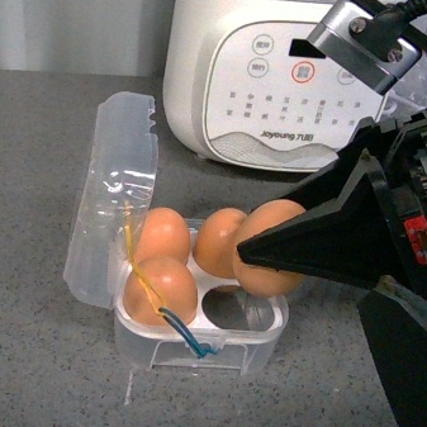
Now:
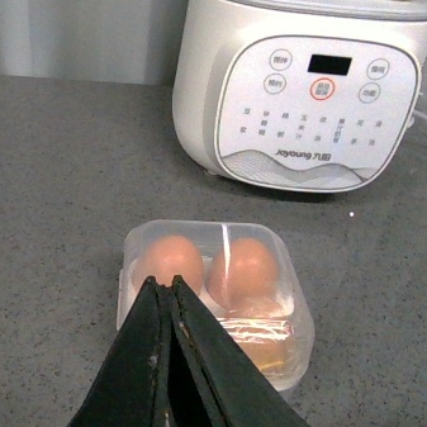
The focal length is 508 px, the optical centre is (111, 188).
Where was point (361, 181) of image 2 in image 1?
hidden
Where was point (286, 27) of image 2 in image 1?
[268, 13]
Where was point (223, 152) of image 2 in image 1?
[211, 135]
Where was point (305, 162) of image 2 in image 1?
[289, 143]
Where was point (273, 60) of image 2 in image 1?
[255, 45]
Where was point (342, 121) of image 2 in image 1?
[323, 102]
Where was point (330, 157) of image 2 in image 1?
[312, 138]
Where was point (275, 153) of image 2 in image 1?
[260, 135]
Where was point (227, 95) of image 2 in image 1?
[213, 80]
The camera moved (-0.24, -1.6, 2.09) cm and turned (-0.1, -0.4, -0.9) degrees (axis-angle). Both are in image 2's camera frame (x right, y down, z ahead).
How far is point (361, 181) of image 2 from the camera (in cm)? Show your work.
Match in image 1: hidden, so can't triangulate
Depth by eye ≈ 43.3 cm
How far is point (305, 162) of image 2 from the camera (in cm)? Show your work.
Match in image 1: (289, 143)
Lens distortion: small
Corrected for the turn = (289, 143) rotated by (0.1, 0.4, 0.9) degrees = (294, 145)
Disparity in y = 145 - 162 = -17 px
Pixels from centre = 145 - 188 = -43 px
Depth = (focal length × move down - pixels from centre × move ahead) / disparity = (508 × (-1.6) - (-43) × 2.09) / (-17) = (-812.8 - (-89.87)) / (-17) = -722.93 / (-17) = 42.5 cm
